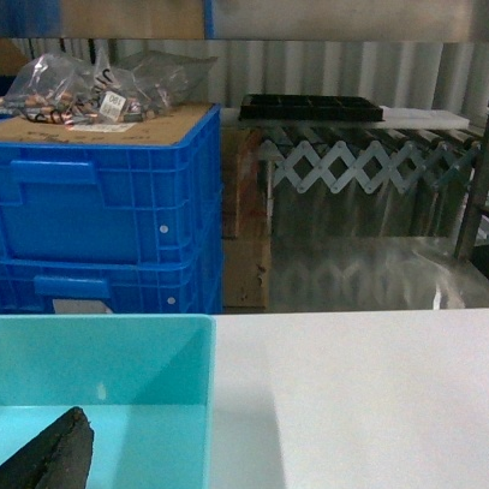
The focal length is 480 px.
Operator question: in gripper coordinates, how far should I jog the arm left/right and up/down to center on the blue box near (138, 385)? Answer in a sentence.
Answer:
The in-plane displacement from the gripper axis to the blue box near (138, 385) amounts to 11.2 centimetres to the left and 22.9 centimetres down.
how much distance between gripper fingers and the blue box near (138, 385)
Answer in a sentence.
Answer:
From the fingertips, the distance to the blue box near (138, 385) comes to 37.8 centimetres.
